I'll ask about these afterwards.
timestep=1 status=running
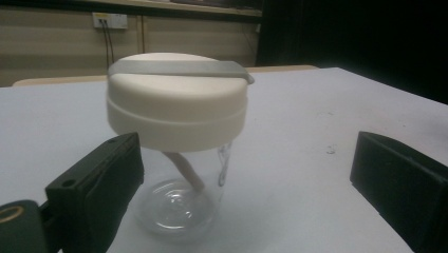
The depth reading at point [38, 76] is 119.1 cm.
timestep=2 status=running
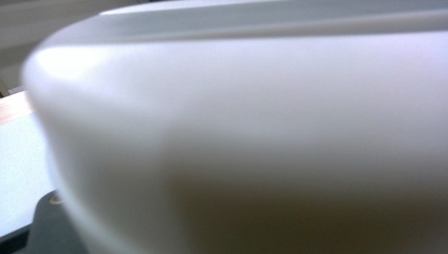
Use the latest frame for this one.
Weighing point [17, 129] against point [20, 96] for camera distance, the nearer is point [17, 129].
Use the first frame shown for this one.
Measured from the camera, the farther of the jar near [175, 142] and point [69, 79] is point [69, 79].
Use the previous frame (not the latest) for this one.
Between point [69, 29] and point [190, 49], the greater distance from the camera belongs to point [190, 49].
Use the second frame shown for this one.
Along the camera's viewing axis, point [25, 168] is 16.2 cm out.
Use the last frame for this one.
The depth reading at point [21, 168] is 16.2 cm.
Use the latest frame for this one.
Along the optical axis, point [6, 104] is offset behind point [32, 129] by 6.8 cm.
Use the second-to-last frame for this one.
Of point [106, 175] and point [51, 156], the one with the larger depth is point [51, 156].
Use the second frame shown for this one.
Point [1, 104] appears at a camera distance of 26.1 cm.
